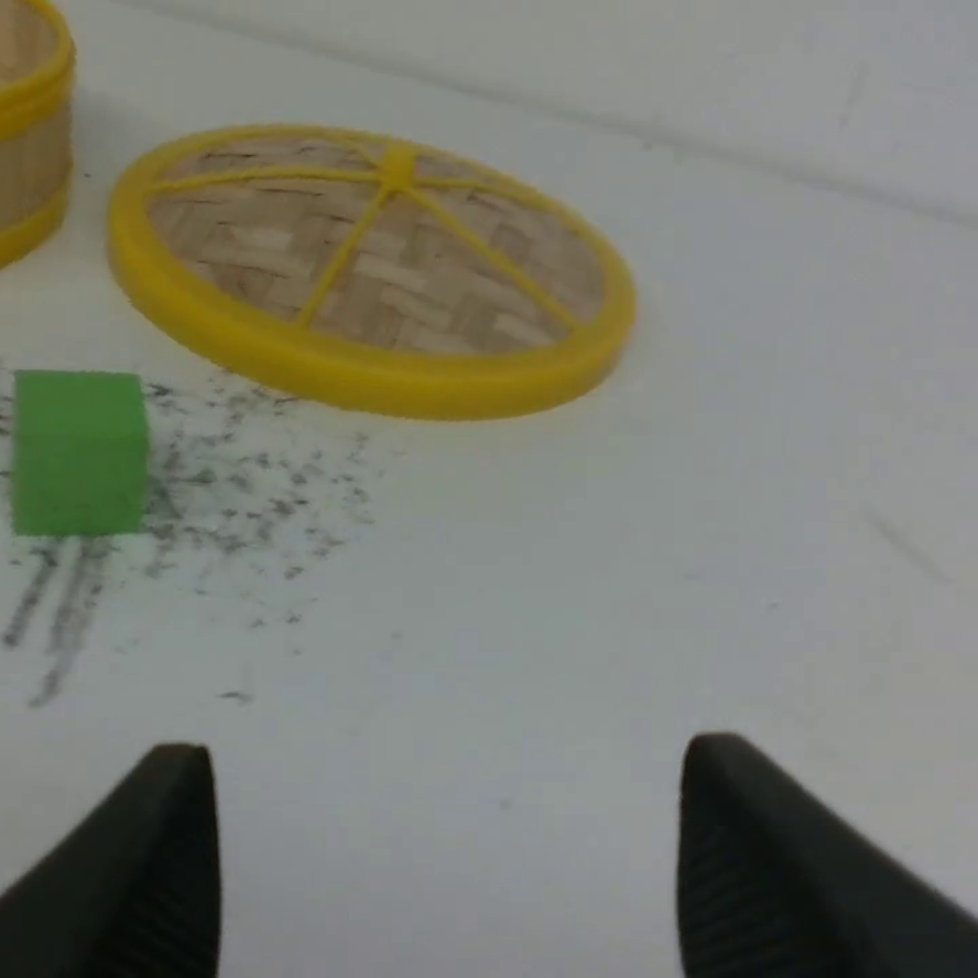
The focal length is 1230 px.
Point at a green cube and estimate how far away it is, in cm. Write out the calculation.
Pixel: (82, 450)
Opposite edges: (77, 534), (83, 372)
Apparent size = √((83 - 77)² + (534 - 372)²) = 162 px
Physical size ≈ 4.6 cm
Depth = focal length · physical size / apparent size = 1230 · 4.6 / 162 = 34.9 cm
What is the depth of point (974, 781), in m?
0.350
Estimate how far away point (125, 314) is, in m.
0.455
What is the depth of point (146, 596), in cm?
33.6
